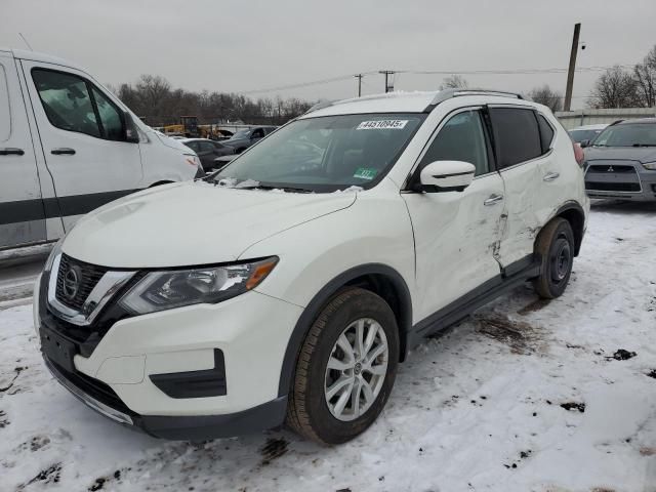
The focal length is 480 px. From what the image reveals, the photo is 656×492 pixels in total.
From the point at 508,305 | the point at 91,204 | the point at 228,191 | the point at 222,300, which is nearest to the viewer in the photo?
the point at 222,300

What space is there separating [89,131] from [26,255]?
202 centimetres

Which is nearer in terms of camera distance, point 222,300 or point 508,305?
point 222,300

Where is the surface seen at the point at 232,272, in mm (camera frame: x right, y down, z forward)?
(-384, 105, 1905)

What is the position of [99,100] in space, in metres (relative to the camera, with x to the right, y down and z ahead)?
(-2.55, -1.62, 5.31)

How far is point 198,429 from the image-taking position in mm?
1935

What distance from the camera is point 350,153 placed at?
117 inches

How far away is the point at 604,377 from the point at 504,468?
1.25 metres

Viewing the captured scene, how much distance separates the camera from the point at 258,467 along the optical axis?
7.41 ft

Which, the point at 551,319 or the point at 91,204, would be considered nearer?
the point at 551,319

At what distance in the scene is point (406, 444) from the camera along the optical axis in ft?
7.83

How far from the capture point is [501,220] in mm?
3357

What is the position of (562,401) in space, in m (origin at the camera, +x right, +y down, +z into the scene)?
(1.36, 0.90, 2.76)

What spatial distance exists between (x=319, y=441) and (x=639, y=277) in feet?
14.0

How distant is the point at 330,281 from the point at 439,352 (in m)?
1.60

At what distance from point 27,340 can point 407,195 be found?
9.80 ft

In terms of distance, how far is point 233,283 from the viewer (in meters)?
1.89

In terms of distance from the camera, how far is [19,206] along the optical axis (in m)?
4.70

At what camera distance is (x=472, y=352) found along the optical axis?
3.40 metres

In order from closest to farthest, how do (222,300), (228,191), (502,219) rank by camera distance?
(222,300)
(228,191)
(502,219)

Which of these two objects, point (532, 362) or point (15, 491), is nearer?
point (15, 491)

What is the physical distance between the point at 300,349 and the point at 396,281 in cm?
69

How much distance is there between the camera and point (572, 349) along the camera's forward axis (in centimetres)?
342
